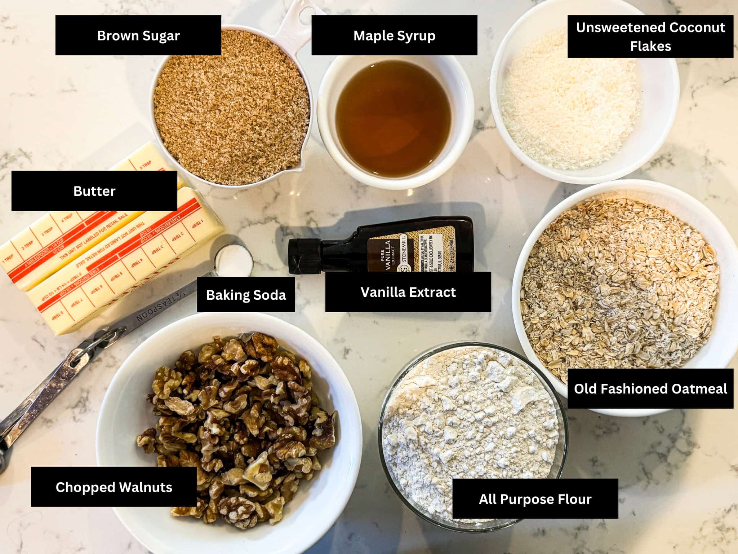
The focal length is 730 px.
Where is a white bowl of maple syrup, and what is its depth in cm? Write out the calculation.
Location: (395, 129)
Edges: (319, 123), (472, 114)
Apparent size = √((472 − 319)² + (123 − 114)²) = 153 px
Physical size ≈ 9.4 cm
Distance from the camera = focal length × physical size / apparent size = 730 × 9.4 / 153 = 44.8 cm
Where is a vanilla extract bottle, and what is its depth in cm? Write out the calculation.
Location: (391, 248)
Edges: (288, 260), (472, 241)
Apparent size = √((472 − 288)² + (260 − 241)²) = 185 px
Physical size ≈ 11.4 cm
Distance from the camera = focal length × physical size / apparent size = 730 × 11.4 / 185 = 45.0 cm
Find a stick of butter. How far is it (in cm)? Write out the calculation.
Location: (123, 262)
Edges: (42, 314), (209, 209)
Apparent size = √((209 − 42)² + (314 − 209)²) = 197 px
Physical size ≈ 11.7 cm
Distance from the camera = focal length × physical size / apparent size = 730 × 11.7 / 197 = 43.4 cm
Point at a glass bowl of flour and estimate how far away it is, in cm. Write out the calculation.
Location: (468, 427)
Edges: (381, 465), (552, 391)
Apparent size = √((552 − 381)² + (465 − 391)²) = 186 px
Physical size ≈ 10.4 cm
Distance from the camera = focal length × physical size / apparent size = 730 × 10.4 / 186 = 40.8 cm
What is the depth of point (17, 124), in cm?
46.9
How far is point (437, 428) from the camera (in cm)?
40.2
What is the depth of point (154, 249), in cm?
43.4
